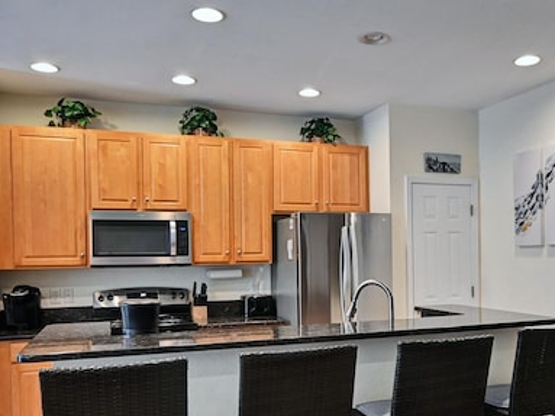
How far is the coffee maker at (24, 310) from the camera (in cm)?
394.1
